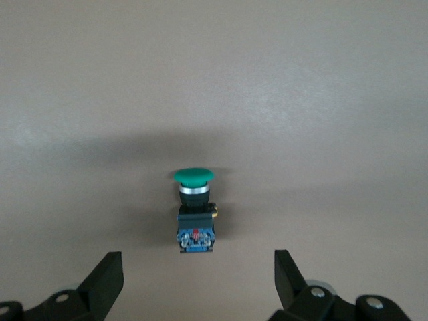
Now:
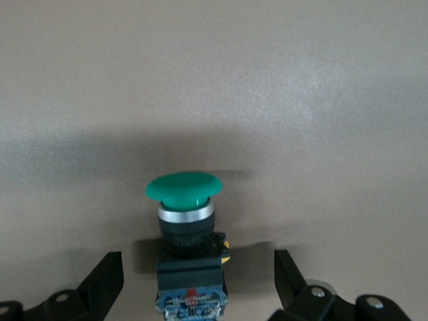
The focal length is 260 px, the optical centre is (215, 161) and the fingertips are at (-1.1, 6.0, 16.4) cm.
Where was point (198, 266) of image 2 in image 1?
[199, 217]
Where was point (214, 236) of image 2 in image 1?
[209, 203]
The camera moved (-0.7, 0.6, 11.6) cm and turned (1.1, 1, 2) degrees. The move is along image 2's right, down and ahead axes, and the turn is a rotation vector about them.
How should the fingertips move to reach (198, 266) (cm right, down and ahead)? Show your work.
In image 1: (199, 217)
Lens distortion: small
Without the rotation = (199, 217) rotated by (-1.1, -1, -2) degrees = (196, 223)
Parallax in y = 223 - 266 = -43 px
Pixels from centre = 223 - 161 = 62 px
Depth = (focal length * move down - pixels from centre * move ahead) / parallax = (260 * 0.6 - 62 * 11.6) / (-43) = (156 - 719.2) / (-43) = -563.2 / (-43) = 13.1 cm
Right of the camera = (x - centre x) * depth / focal length = (198 - 215) * 13.1 / 260 = -0.9 cm
Down from the camera = (y - centre y) * depth / focal length = (266 - 161) * 13.1 / 260 = 5.3 cm
From the fingertips = (right, down, depth) - fingertips = (-0.9, 5.3, 13.1) - (-1.1, 6.0, 16.4) = (0.2, -0.7, -3.3) cm
Would closing now pinch that exact spot? maybe
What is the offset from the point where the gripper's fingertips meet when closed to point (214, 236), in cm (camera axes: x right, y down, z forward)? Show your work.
In image 1: (209, 203)
Lens distortion: small
Without the rotation = (209, 203) rotated by (-1.1, -1, -2) degrees = (206, 208)
Parallax in y = 208 - 236 = -28 px
Pixels from centre = 208 - 161 = 47 px
Depth = (focal length * move down - pixels from centre * move ahead) / parallax = (260 * 0.6 - 47 * 11.6) / (-28) = (156 - 545.2) / (-28) = -389.2 / (-28) = 13.9 cm
Right of the camera = (x - centre x) * depth / focal length = (214 - 215) * 13.9 / 260 = -0.1 cm
Down from the camera = (y - centre y) * depth / focal length = (236 - 161) * 13.9 / 260 = 4.0 cm
From the fingertips = (right, down, depth) - fingertips = (-0.1, 4.0, 13.9) - (-1.1, 6.0, 16.4) = (1.0, -2.0, -2.5) cm
Would closing now pinch that exact spot? no
